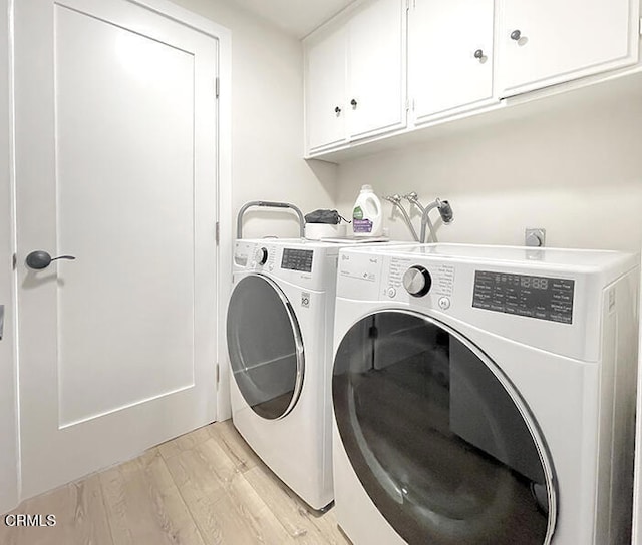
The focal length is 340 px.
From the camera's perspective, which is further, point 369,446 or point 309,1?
point 309,1

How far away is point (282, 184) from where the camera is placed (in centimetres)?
208

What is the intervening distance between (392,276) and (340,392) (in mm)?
425

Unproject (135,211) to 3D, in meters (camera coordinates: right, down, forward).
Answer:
(-0.85, -0.28, 1.56)

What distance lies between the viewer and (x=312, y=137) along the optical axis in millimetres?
2094

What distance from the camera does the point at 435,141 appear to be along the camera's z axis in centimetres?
178

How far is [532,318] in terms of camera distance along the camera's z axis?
2.16 feet

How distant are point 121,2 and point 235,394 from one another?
6.01 ft

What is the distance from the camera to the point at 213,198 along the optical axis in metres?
1.80

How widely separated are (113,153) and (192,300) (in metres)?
0.75

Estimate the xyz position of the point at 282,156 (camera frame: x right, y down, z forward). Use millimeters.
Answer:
(-236, -707, 2074)

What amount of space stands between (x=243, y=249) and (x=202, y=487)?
1.03m

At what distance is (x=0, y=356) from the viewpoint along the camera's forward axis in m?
1.24

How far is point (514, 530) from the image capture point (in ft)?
2.29

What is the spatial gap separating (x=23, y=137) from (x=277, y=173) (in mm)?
1160

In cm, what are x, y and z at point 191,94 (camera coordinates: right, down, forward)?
(-65, -88, 169)

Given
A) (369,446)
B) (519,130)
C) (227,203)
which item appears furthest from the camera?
(227,203)

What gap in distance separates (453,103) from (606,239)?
79cm

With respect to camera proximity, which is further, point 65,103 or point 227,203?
point 227,203

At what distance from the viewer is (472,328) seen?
74 centimetres

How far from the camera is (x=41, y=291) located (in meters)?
1.33

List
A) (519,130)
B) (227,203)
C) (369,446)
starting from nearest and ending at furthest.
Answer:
(369,446) < (519,130) < (227,203)

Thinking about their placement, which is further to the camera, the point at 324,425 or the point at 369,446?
the point at 324,425
